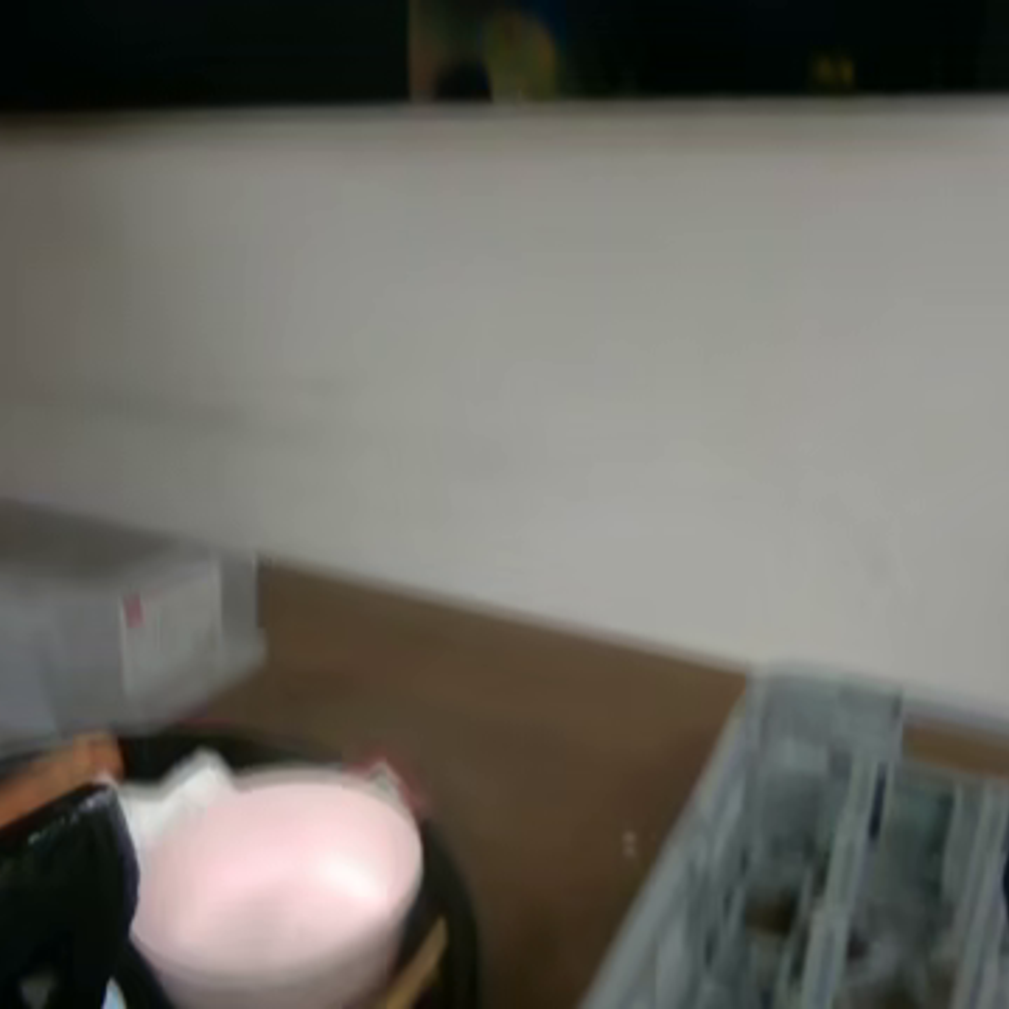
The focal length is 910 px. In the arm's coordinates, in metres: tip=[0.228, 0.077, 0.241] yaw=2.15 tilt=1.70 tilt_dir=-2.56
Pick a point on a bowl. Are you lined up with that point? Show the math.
Bowl: at (276, 875)
Going straight down, the gripper lands: below the image
Offset right in the image ~ -0.124 m
Offset up in the image ~ 0.272 m
Image right, in the arm's axes = (cos(yaw), sin(yaw)) = (cos(2.15), sin(2.15)) = (-0.547, 0.837)
Image up, in the arm's axes = (-sin(yaw), cos(yaw)) = (-0.837, -0.547)
Move = offset right * image right + offset up * image up = -0.124 * (-0.547, 0.837) + 0.272 * (-0.837, -0.547) = (-0.160, -0.253) m
New position = tip + move = (0.228, 0.077) + (-0.160, -0.253) = (0.068, -0.176) m
Distance to move = sqrt((-0.160)**2 + (-0.253)**2) = 0.299 m
Lined up (within 0.02 m)? 0.299 >= 0.02, so no
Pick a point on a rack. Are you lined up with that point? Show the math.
Rack: at (847, 839)
Going straight down, the gripper lands: below the image
Offset right in the image ~ 0.133 m
Offset up in the image ~ 0.257 m
Image right, in the arm's axes = (cos(yaw), sin(yaw)) = (cos(2.15), sin(2.15)) = (-0.547, 0.837)
Image up, in the arm's axes = (-sin(yaw), cos(yaw)) = (-0.837, -0.547)
Move = offset right * image right + offset up * image up = 0.133 * (-0.547, 0.837) + 0.257 * (-0.837, -0.547) = (-0.288, -0.029) m
New position = tip + move = (0.228, 0.077) + (-0.288, -0.029) = (-0.060, 0.048) m
Distance to move = sqrt((-0.288)**2 + (-0.029)**2) = 0.289 m
Lined up (within 0.02 m)? 0.289 >= 0.02, so no
